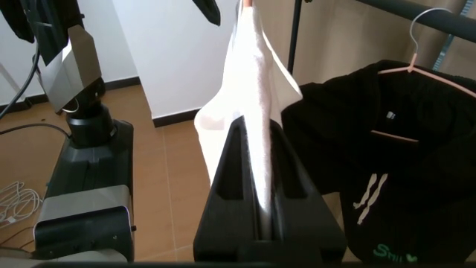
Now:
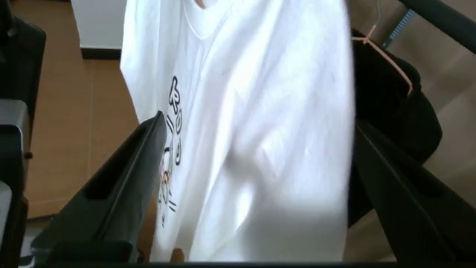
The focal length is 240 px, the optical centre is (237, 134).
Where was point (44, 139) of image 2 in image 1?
[134, 203]
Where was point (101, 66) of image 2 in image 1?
[170, 131]
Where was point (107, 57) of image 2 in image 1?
[173, 122]
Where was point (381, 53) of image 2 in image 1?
[430, 75]
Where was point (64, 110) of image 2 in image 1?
[146, 175]
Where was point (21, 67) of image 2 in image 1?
[121, 157]
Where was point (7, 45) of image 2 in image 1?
[111, 143]
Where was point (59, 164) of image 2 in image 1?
[149, 224]
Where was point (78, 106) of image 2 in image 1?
[156, 169]
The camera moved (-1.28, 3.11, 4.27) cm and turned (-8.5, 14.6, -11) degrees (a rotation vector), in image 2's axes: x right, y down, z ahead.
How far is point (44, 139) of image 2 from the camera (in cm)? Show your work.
Same point in image 1: (134, 203)
Lens distortion: small
With the camera's turn undone = (134, 203) rotated by (8.5, -14.6, 11) degrees = (45, 144)
Disparity in y = 144 - 139 = 5 px, too small to triangulate
Depth by eye ~ 121.4 cm
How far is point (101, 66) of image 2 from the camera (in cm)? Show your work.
Same point in image 1: (170, 131)
Lens distortion: small
With the camera's turn undone = (170, 131) rotated by (8.5, -14.6, 11) degrees = (101, 72)
Disparity in y = 72 - 66 = 6 px, too small to triangulate
Depth by eye ~ 164.4 cm
